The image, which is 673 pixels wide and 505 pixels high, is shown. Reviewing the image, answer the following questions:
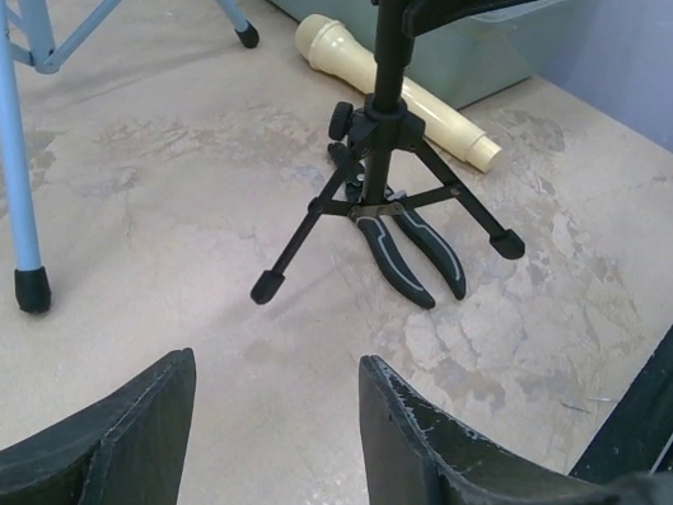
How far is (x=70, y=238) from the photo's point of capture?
36.6 cm

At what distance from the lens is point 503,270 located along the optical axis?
426 millimetres

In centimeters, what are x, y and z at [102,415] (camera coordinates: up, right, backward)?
(-2.9, -4.1, -9.3)

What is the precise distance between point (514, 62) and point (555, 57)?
0.520ft

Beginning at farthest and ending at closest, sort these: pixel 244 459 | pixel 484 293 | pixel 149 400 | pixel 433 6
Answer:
pixel 484 293 > pixel 244 459 > pixel 433 6 > pixel 149 400

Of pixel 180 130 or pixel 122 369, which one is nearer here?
pixel 122 369

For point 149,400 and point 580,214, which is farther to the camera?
point 580,214

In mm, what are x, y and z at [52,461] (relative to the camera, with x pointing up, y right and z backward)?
(-29, -39, -72)

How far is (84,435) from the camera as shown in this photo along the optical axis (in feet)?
0.28

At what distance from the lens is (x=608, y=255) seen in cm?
46.3

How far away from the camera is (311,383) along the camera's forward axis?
1.084ft

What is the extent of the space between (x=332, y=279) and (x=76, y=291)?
17.0 centimetres

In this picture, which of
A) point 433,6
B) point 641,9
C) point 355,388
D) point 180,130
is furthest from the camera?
point 641,9

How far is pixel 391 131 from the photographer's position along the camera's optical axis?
0.30 m

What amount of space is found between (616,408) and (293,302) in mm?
222

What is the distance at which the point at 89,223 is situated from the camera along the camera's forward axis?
14.91 inches

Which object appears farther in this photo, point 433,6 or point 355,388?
point 355,388

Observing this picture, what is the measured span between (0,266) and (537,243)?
397 mm

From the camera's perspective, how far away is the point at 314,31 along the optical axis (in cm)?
53.8

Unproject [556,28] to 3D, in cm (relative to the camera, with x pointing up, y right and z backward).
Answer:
(22.3, 21.9, -56.8)

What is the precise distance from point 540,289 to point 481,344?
0.256 feet

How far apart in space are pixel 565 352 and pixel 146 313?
283 mm

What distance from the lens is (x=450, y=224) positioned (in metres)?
0.45
